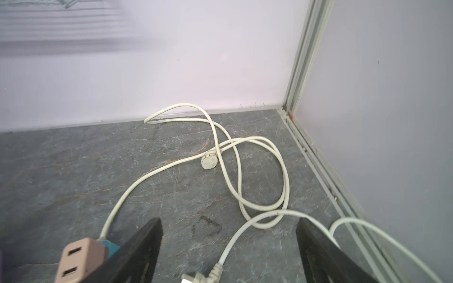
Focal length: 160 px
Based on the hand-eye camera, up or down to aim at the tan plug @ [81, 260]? down
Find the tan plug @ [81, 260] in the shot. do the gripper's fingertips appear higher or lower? Higher
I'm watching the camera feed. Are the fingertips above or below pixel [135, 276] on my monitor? Above
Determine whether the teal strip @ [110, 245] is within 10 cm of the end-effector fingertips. No
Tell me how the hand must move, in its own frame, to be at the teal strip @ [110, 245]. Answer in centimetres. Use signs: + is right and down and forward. -16.2, 13.7, 7.2
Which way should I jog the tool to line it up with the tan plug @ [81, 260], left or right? left
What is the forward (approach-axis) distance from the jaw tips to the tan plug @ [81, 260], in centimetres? 3.6
